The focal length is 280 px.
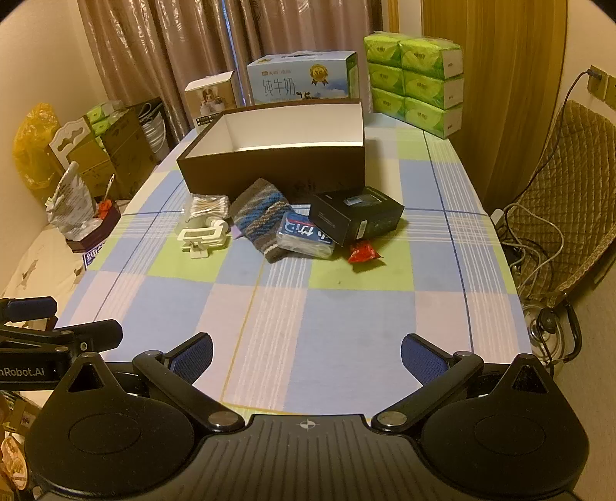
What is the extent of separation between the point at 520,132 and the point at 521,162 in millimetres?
125

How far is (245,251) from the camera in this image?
0.46 metres

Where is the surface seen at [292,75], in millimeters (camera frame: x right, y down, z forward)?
(-39, -482, 613)

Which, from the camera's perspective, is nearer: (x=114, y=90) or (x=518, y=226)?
(x=518, y=226)

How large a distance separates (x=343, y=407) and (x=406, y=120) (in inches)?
28.54

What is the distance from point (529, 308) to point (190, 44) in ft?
6.34

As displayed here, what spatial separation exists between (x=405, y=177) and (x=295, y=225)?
0.27m

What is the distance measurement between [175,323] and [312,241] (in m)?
0.23

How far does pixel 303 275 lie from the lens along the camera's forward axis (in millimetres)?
414

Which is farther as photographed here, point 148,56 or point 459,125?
point 148,56

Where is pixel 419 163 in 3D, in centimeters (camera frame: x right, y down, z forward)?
(24.4, -22.2, 56.4)

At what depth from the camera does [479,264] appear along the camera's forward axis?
382 mm

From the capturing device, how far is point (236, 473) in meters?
0.04

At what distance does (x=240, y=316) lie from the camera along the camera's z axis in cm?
38.1

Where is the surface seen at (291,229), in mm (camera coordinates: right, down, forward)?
(-23, -54, 414)

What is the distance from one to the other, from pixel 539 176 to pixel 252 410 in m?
1.01

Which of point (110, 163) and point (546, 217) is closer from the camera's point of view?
point (546, 217)

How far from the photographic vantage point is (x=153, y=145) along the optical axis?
143.5 centimetres

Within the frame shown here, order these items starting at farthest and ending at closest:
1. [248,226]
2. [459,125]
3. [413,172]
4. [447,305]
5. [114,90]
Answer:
[114,90] → [459,125] → [413,172] → [248,226] → [447,305]

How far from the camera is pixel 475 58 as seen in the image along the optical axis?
0.55 meters

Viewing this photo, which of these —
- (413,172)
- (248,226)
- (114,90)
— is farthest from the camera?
(114,90)

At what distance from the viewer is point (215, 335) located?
0.36m

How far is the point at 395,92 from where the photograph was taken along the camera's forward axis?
0.65 m
